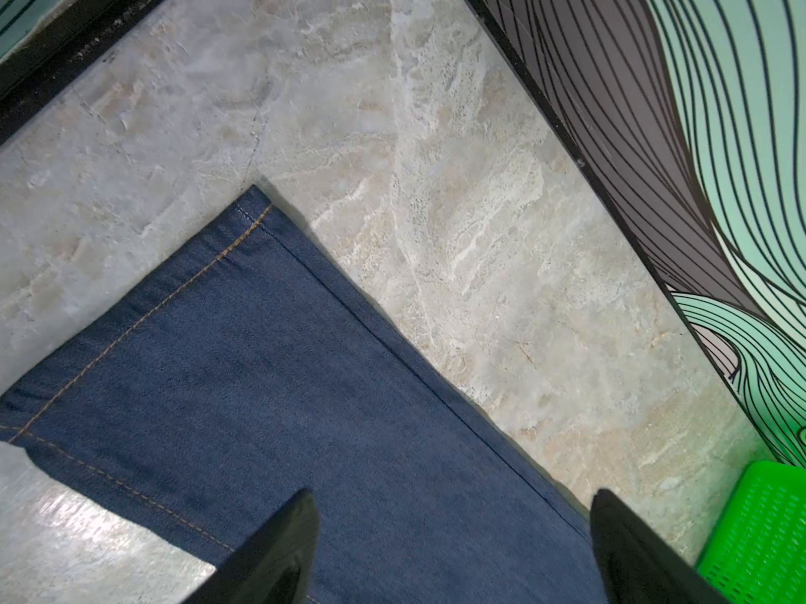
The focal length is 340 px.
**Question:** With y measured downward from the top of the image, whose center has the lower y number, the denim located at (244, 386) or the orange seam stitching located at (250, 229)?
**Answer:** The orange seam stitching.

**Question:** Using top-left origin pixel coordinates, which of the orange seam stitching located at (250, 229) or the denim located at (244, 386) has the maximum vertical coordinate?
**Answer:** The denim.

